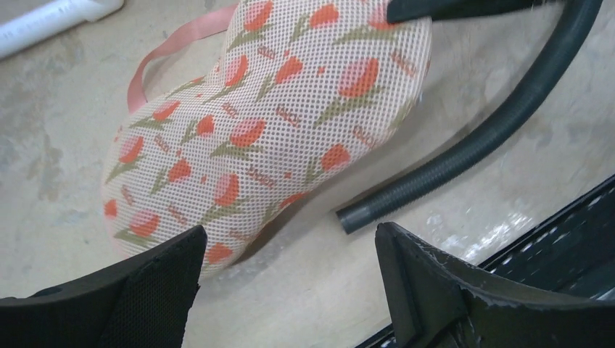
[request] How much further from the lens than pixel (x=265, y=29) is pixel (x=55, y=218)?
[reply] 83 millimeters
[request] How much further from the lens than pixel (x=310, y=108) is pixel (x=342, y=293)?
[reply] 70 millimeters
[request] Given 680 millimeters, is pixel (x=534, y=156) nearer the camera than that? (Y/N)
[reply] Y
